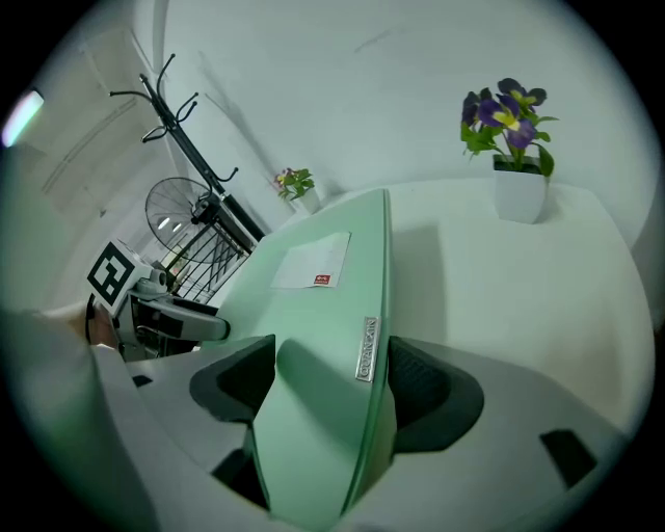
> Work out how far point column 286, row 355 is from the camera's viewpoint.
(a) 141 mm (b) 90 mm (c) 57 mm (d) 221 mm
b
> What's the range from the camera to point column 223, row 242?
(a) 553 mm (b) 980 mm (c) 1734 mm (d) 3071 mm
d
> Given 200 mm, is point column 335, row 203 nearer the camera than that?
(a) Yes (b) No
b
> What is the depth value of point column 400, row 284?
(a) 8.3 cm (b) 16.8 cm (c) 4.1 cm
b
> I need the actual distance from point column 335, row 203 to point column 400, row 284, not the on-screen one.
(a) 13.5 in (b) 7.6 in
a
